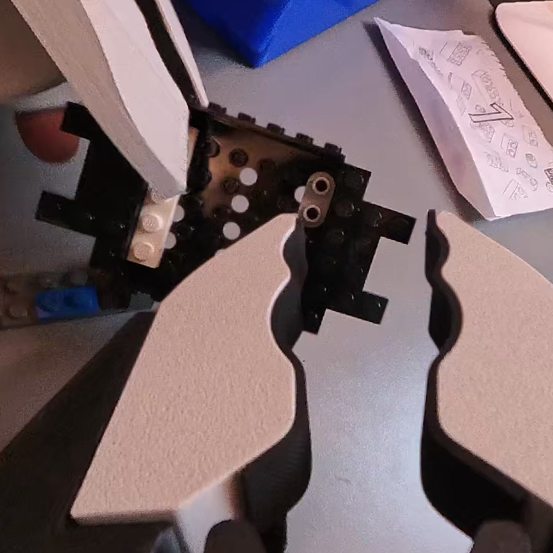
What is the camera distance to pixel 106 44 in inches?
4.64

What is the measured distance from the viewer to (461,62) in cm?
31.1

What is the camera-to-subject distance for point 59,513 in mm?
70

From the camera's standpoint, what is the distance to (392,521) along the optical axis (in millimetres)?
180
